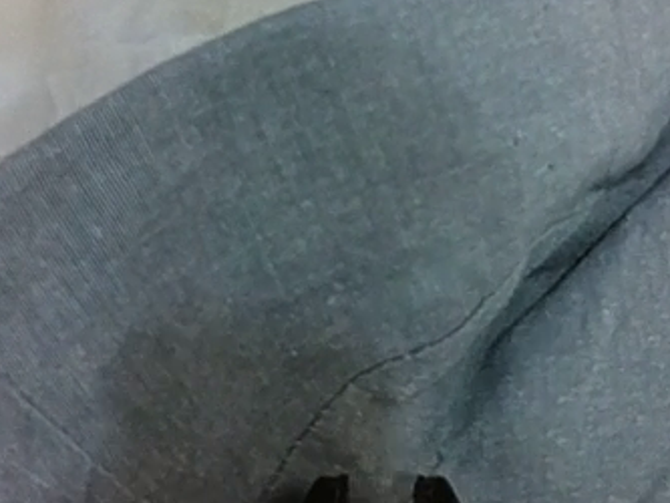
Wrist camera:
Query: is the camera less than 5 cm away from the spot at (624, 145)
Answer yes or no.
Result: no
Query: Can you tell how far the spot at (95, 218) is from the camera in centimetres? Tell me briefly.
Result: The depth of the spot at (95, 218) is 11.8 cm.
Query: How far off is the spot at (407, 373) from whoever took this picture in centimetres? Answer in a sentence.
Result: Along the camera's viewing axis, the spot at (407, 373) is 11.0 cm out.
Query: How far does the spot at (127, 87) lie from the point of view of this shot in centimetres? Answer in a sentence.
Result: Looking through the camera, the spot at (127, 87) is about 12.6 cm away.
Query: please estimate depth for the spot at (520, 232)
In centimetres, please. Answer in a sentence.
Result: In this image, the depth of the spot at (520, 232) is roughly 11.4 cm.
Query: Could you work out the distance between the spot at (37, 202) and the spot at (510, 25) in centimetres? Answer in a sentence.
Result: The vector from the spot at (37, 202) to the spot at (510, 25) has a length of 9.4 cm.
